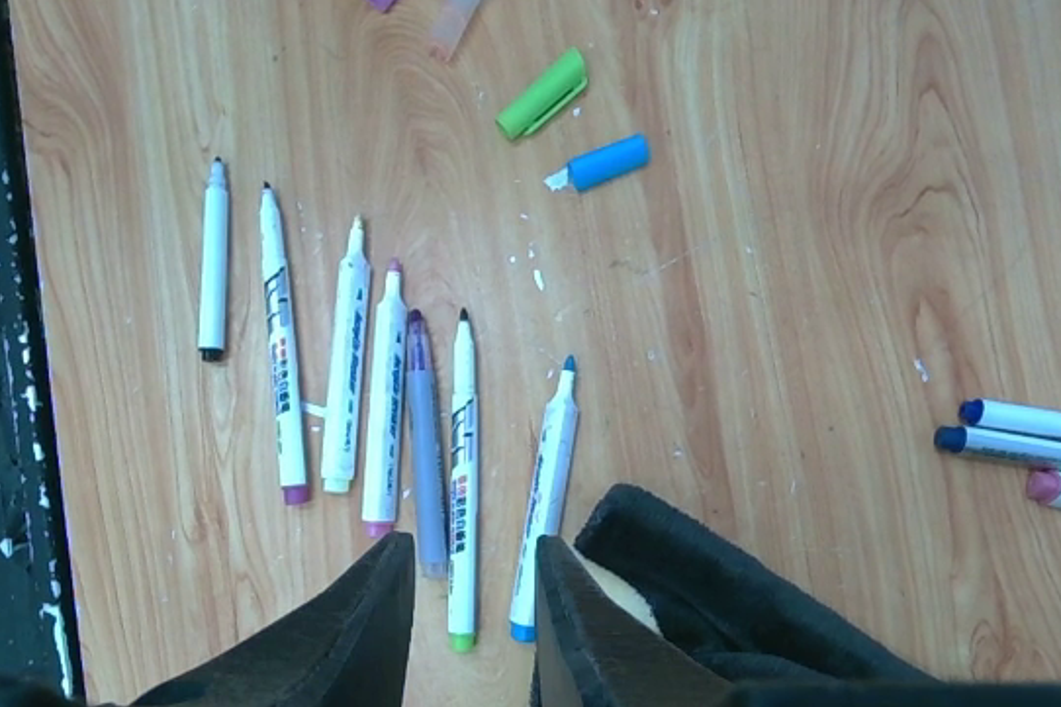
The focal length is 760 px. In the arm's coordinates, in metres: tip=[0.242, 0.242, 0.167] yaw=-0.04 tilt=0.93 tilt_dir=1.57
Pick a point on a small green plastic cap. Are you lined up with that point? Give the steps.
Small green plastic cap: at (564, 79)
Spot straight below the gripper: (509, 528)
Error right in the picture ~ 0.023 m
Error up in the picture ~ 0.176 m
Picture right, in the arm's axes = (cos(yaw), sin(yaw)) = (cos(-0.04), sin(-0.04)) = (0.999, -0.040)
Picture up, in the arm's axes = (-sin(yaw), cos(yaw)) = (0.040, 0.999)
Move = error right * picture right + error up * picture up = 0.023 * (0.999, -0.040) + 0.176 * (0.040, 0.999) = (0.030, 0.175) m
Target = tip + move = (0.242, 0.242) + (0.030, 0.175) = (0.272, 0.417) m
Length of the move = sqrt(0.030**2 + 0.175**2) = 0.178 m
Lined up (within 0.02 m)? 0.178 >= 0.02, so no
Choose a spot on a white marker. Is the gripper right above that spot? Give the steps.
White marker: at (553, 469)
Spot straight below the gripper: (509, 528)
Error right in the picture ~ 0.017 m
Error up in the picture ~ 0.023 m
Picture right, in the arm's axes = (cos(yaw), sin(yaw)) = (cos(-0.04), sin(-0.04)) = (0.999, -0.040)
Picture up, in the arm's axes = (-sin(yaw), cos(yaw)) = (0.040, 0.999)
Move = error right * picture right + error up * picture up = 0.017 * (0.999, -0.040) + 0.023 * (0.040, 0.999) = (0.018, 0.022) m
Target = tip + move = (0.242, 0.242) + (0.018, 0.022) = (0.260, 0.264) m
Length of the move = sqrt(0.018**2 + 0.022**2) = 0.028 m
Lined up (within 0.02 m)? 0.028 >= 0.02, so no
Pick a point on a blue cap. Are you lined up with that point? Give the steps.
Blue cap: at (625, 155)
Spot straight below the gripper: (509, 528)
Error right in the picture ~ 0.046 m
Error up in the picture ~ 0.146 m
Picture right, in the arm's axes = (cos(yaw), sin(yaw)) = (cos(-0.04), sin(-0.04)) = (0.999, -0.040)
Picture up, in the arm's axes = (-sin(yaw), cos(yaw)) = (0.040, 0.999)
Move = error right * picture right + error up * picture up = 0.046 * (0.999, -0.040) + 0.146 * (0.040, 0.999) = (0.052, 0.144) m
Target = tip + move = (0.242, 0.242) + (0.052, 0.144) = (0.294, 0.386) m
Length of the move = sqrt(0.052**2 + 0.144**2) = 0.153 m
Lined up (within 0.02 m)? 0.153 >= 0.02, so no
